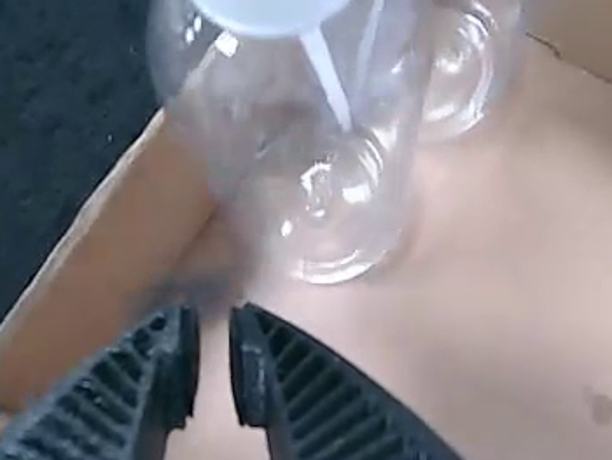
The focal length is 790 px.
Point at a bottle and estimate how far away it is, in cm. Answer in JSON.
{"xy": [291, 62], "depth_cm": 10.1}
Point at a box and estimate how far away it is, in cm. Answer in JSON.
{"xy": [609, 306], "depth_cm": 17.6}
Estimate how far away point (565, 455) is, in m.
0.17
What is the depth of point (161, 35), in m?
0.11
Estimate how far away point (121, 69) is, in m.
0.21
